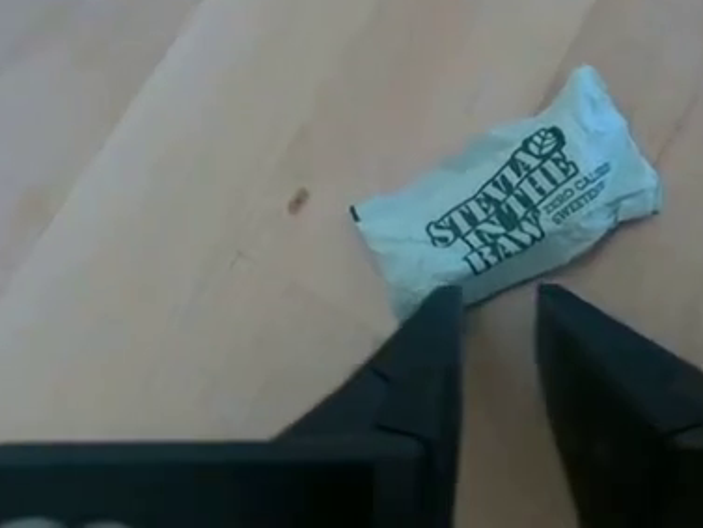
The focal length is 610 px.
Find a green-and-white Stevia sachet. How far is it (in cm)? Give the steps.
Location: (551, 180)
Endpoints: (385, 277), (629, 133)
Apparent size = √((629 - 385)² + (277 - 133)²) = 283 px
Real size ≈ 5.3 cm
Depth = focal length · real size / apparent size = 610 · 5.3 / 283 = 11.4 cm
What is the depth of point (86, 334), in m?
0.129
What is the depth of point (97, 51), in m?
0.157
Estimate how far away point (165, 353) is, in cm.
12.4
